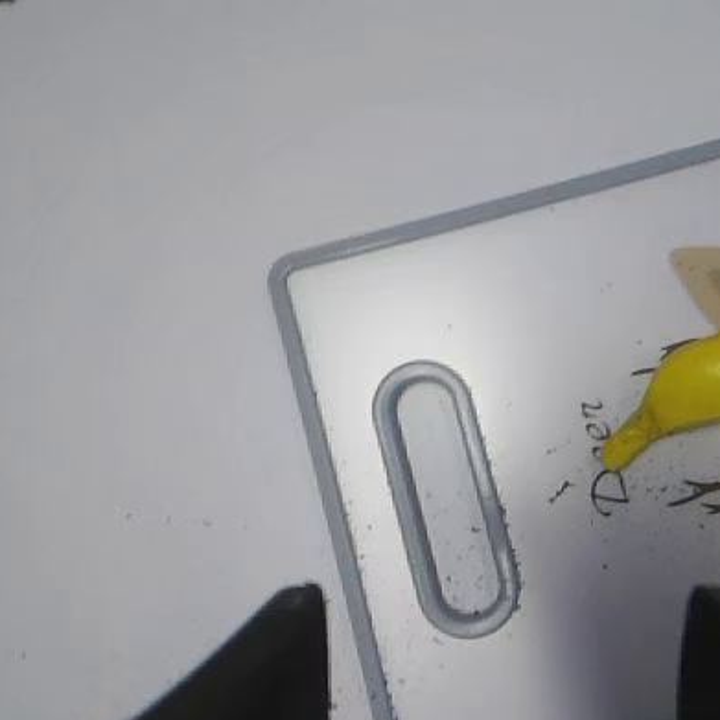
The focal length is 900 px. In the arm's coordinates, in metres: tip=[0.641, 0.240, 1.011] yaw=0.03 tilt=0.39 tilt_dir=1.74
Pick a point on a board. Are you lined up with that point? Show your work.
Board: pixel (354, 590)
Where the gripper would land: (527, 514)
Gap right in the image ~ -0.069 m
Gap up in the image ~ -0.030 m
Image right, in the arm's axes = (cos(yaw), sin(yaw)) = (cos(0.03), sin(0.03)) = (1.000, 0.030)
Image up, in the arm's axes = (-sin(yaw), cos(yaw)) = (-0.030, 1.000)
Move = gap right * image right + gap up * image up = -0.069 * (1.000, 0.030) + (-0.030) * (-0.030, 1.000) = (-0.068, -0.032) m
Goal = tip + move = (0.641, 0.240) + (-0.068, -0.032) = (0.573, 0.208) m
Distance to move = sqrt((-0.068)**2 + (-0.032)**2) = 0.075 m
Lined up (within 0.02 m)? 0.075 >= 0.02, so no
